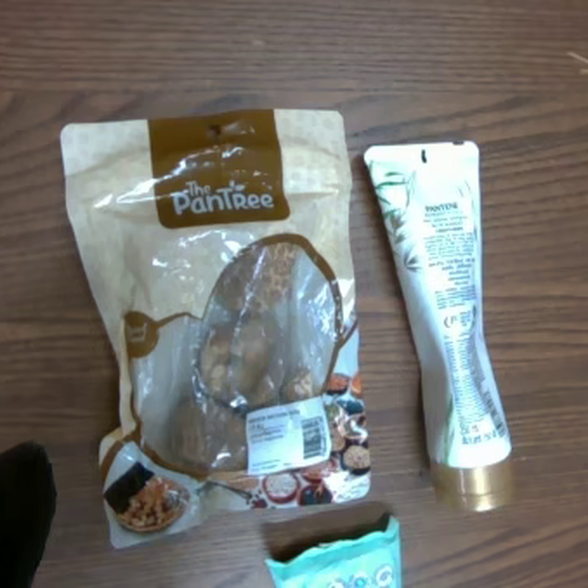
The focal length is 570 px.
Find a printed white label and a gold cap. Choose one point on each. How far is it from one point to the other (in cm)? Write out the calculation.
Printed white label: pixel (287, 429), depth ≈ 31.5 cm
Gold cap: pixel (474, 490), depth ≈ 31.1 cm
Gap in the image plane ≈ 10.9 cm
Depth gap = 31.5 - 31.1 = 0.4 cm
Distance = √(gap in the image plane² + depth gap²) = √(10.9² + 0.4²) = 10.9 cm
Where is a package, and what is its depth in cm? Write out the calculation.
Pixel: (209, 196)
Edge pixels: (202, 118), (237, 509)
Apparent size = √((237 - 202)² + (509 - 118)²) = 393 px
True size ≈ 21.6 cm
Distance from the camera = focal length · true size / apparent size = 570 · 21.6 / 393 = 31.3 cm
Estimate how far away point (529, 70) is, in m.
0.363
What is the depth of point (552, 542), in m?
0.378
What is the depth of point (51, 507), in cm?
9.4
